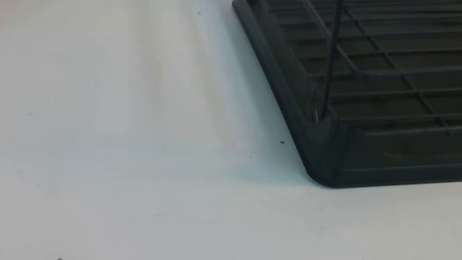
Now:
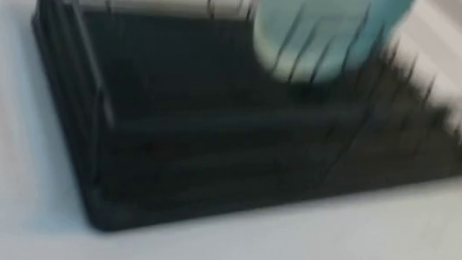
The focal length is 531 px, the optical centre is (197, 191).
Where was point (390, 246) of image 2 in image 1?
out of view
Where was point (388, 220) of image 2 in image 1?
out of view
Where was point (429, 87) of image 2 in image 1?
out of view
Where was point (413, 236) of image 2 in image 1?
out of view
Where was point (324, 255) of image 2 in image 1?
out of view
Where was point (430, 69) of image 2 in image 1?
out of view
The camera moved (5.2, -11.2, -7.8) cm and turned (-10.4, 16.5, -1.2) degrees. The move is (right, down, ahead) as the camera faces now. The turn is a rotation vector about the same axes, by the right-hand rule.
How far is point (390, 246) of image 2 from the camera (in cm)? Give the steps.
In image 1: out of view, so can't triangulate
Depth by eye ≈ 47.1 cm
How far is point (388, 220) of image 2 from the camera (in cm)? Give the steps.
In image 1: out of view, so can't triangulate
Depth by eye ≈ 49.1 cm
